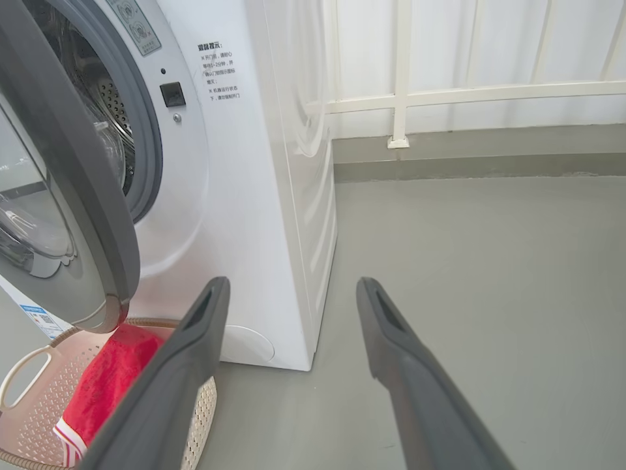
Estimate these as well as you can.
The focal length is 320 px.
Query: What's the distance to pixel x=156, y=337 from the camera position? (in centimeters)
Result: 43.6 cm
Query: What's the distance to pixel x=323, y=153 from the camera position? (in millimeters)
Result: 551 mm
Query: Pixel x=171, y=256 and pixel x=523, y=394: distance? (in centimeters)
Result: 52.3 cm
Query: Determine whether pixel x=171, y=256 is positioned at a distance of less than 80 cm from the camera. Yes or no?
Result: Yes
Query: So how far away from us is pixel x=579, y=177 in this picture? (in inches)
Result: 37.3 in
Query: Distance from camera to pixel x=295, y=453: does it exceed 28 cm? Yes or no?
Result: Yes
